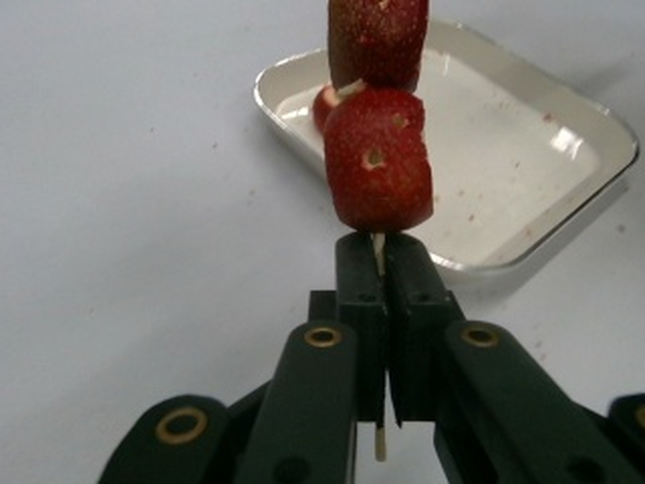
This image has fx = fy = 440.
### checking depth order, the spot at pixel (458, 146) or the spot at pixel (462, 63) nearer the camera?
That would be the spot at pixel (458, 146).

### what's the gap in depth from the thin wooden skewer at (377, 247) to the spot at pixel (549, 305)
Roughly 82 mm farther from the camera.

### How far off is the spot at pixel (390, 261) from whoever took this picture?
Maybe 83 mm.

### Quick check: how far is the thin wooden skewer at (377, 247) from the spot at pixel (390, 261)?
It comes to 5 mm.

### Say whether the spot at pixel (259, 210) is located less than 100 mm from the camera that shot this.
No.

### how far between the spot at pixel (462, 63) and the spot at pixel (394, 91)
roughly 217 mm

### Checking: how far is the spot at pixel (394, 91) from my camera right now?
It's roughly 81 mm from the lens.

